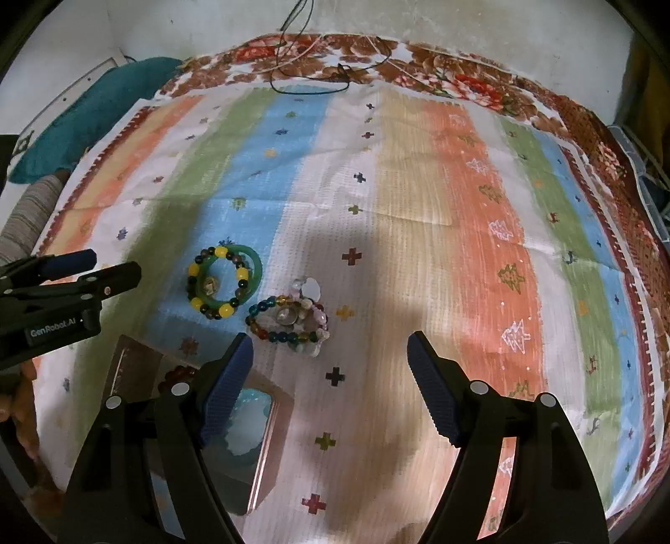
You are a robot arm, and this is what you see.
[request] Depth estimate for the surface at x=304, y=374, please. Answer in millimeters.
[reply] 203 mm.
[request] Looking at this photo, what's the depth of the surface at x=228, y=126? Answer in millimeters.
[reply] 391 mm.
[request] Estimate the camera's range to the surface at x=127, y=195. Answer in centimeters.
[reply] 31.5 cm.
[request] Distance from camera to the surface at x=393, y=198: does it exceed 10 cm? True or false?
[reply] True.
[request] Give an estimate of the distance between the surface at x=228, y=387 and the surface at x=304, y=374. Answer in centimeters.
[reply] 12.5 cm.
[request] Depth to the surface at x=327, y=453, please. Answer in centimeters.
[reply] 16.8 cm.
